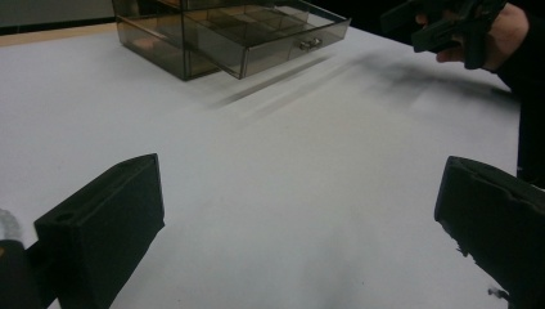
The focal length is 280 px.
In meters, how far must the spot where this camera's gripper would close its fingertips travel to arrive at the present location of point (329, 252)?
0.080

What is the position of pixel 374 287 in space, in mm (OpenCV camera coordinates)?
(58, 74, 154)

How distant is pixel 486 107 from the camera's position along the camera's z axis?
0.372m

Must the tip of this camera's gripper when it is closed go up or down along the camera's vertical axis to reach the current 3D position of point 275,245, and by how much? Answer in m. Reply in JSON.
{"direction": "down", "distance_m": 0.048}

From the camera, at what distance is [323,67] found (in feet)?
1.305

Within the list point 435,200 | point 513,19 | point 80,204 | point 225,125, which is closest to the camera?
point 80,204

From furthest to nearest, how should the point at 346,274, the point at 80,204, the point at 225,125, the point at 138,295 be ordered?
the point at 225,125 > the point at 346,274 > the point at 138,295 > the point at 80,204

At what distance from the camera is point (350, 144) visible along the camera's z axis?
25.8 cm

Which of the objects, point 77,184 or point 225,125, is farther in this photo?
point 225,125

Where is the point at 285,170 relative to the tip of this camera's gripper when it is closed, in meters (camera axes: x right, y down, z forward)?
(0.001, 0.006, 0.105)

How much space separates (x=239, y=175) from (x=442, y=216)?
0.472 ft

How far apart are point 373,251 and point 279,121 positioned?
0.477 feet

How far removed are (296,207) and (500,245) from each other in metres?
0.129

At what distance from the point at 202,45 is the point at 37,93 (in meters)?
0.154

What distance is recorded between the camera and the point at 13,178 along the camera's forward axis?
6.90 inches

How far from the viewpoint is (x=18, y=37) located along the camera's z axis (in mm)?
370

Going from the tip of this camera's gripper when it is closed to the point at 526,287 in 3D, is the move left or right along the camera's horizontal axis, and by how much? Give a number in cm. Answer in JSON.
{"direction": "right", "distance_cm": 4.7}

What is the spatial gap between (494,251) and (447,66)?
0.525 metres

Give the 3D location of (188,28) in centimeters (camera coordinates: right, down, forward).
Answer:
(-8.2, -12.4, 27.5)

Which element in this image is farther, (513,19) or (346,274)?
(513,19)

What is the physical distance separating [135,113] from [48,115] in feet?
0.218

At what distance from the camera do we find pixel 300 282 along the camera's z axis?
150 millimetres

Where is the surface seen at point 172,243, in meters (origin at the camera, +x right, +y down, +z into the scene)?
(-0.056, 0.051, 0.157)

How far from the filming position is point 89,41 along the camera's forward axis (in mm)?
349

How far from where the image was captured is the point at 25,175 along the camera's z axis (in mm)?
178

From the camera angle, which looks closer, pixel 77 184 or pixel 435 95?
pixel 77 184

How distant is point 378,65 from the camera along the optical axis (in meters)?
0.438
